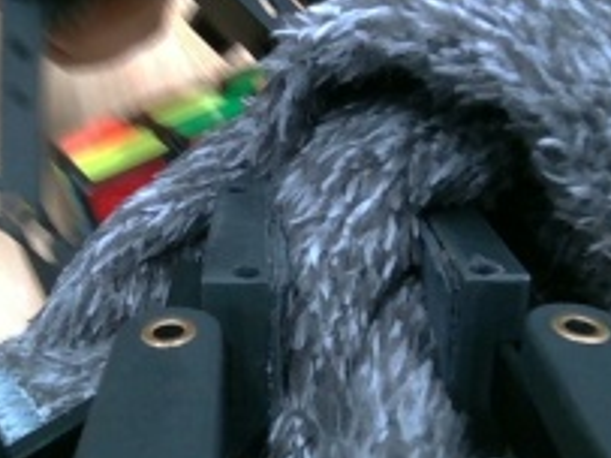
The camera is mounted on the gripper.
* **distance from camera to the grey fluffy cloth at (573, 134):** 0.079 meters
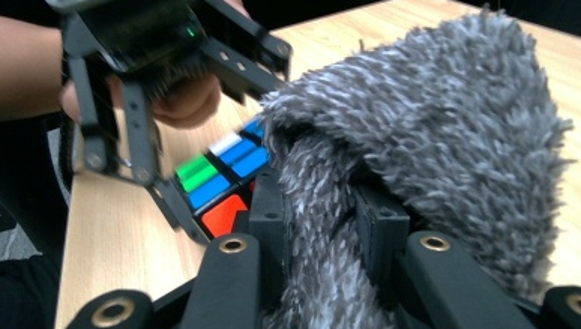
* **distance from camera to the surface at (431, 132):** 0.077 meters
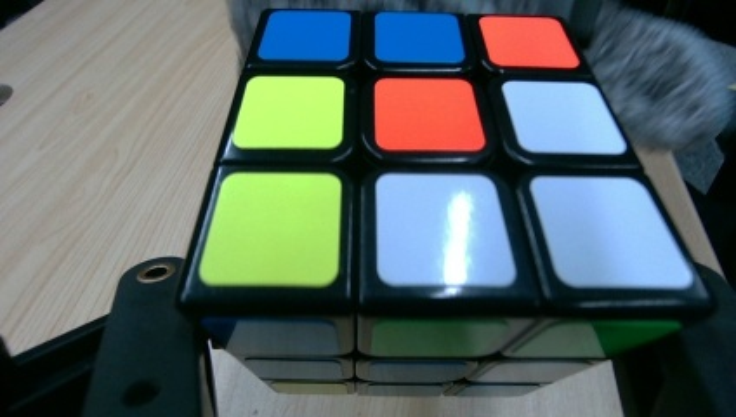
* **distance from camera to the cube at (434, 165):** 0.064 meters
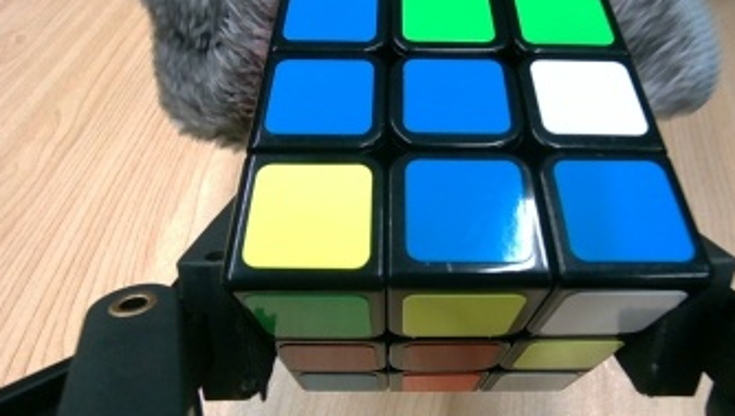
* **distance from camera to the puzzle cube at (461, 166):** 0.071 meters
